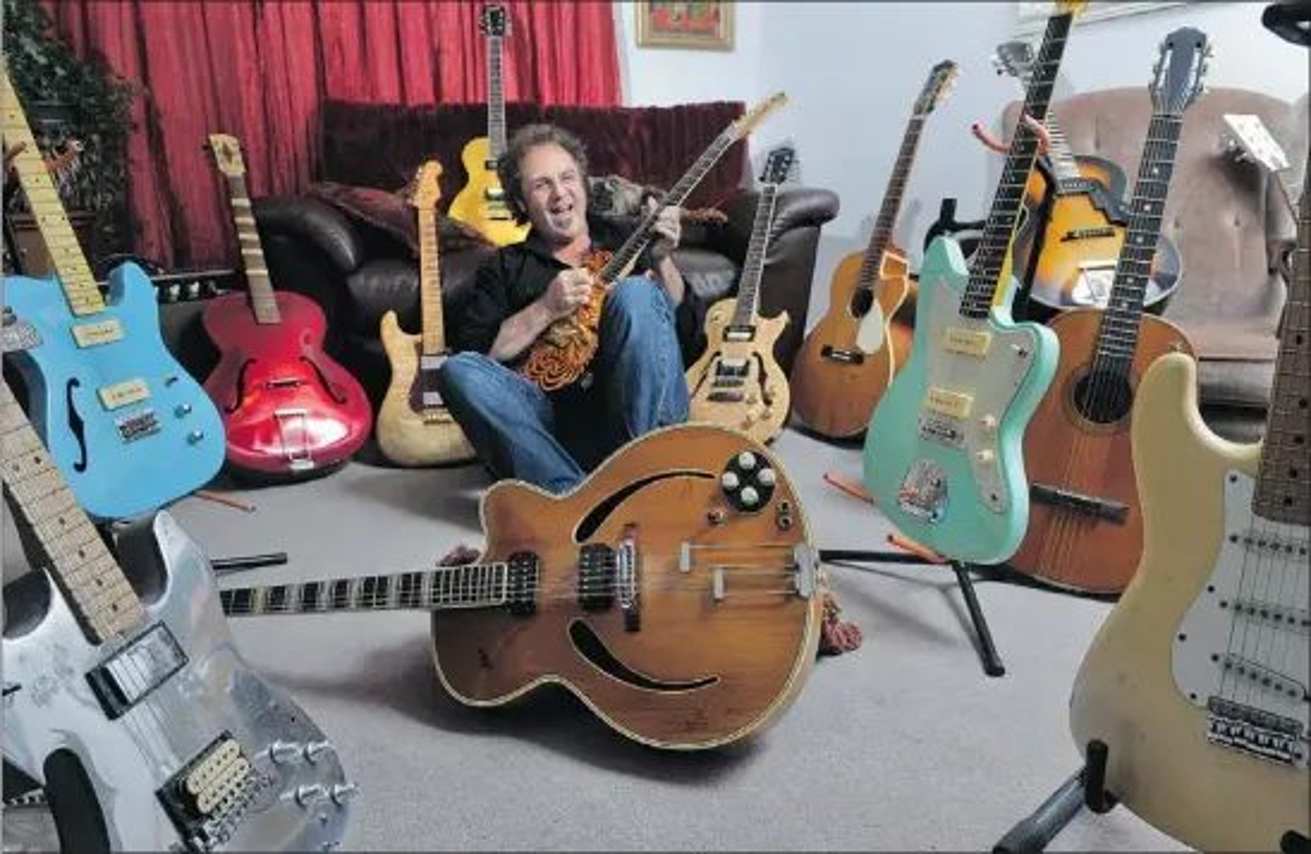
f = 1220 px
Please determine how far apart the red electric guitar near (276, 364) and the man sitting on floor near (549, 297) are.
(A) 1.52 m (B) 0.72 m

B

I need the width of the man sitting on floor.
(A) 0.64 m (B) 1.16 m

A

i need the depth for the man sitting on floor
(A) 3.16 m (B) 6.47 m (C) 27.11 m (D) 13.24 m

A

